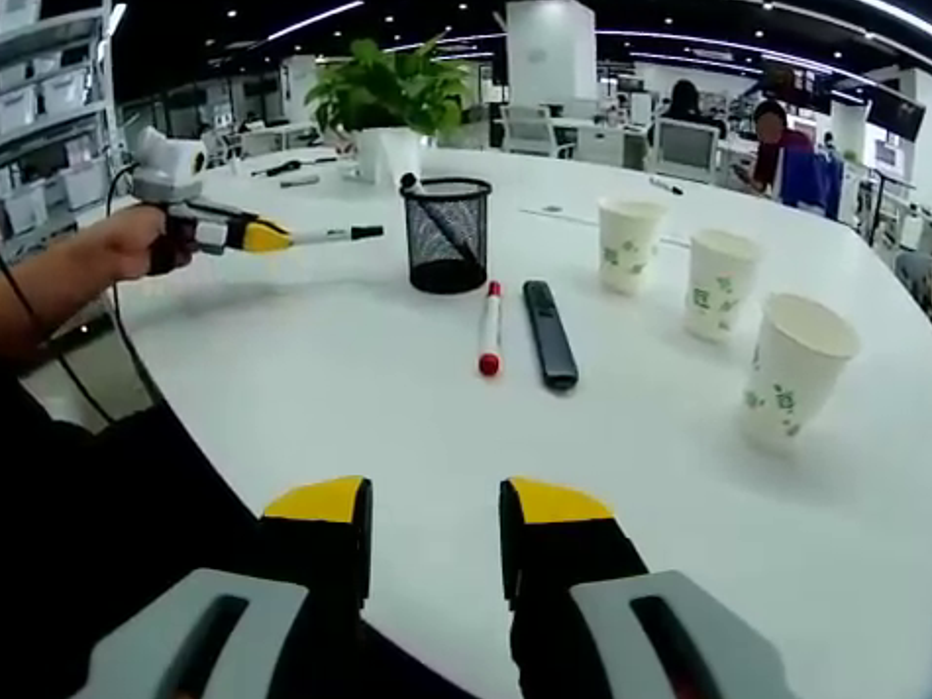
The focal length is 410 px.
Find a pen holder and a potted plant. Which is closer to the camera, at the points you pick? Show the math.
Pen holder: at (444, 209), depth ≈ 36.3 cm
Potted plant: at (387, 99), depth ≈ 76.1 cm
Compare the depths: 36.3 < 76.1
Closer to the camera: pen holder
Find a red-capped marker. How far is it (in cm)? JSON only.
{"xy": [489, 356], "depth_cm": 28.2}
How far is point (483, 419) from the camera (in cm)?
24.6
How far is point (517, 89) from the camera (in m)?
4.830
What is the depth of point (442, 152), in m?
1.345
